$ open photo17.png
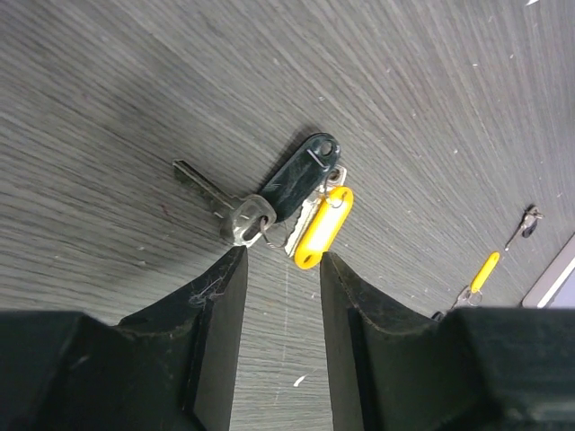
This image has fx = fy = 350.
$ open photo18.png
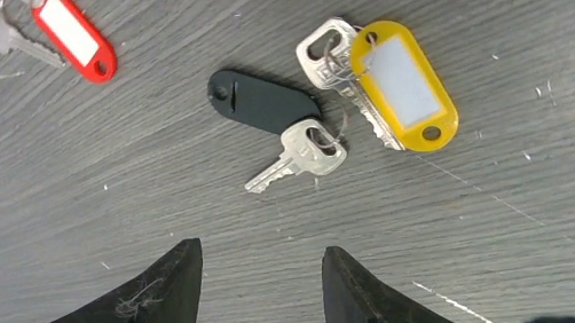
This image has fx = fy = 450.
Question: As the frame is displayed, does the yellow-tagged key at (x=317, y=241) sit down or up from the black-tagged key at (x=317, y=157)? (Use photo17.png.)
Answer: down

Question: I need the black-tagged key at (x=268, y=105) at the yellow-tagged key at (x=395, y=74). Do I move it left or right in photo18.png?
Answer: right

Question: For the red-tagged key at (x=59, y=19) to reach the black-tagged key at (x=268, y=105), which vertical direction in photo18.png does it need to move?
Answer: down

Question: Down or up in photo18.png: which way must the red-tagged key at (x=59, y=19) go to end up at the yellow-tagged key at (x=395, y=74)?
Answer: down

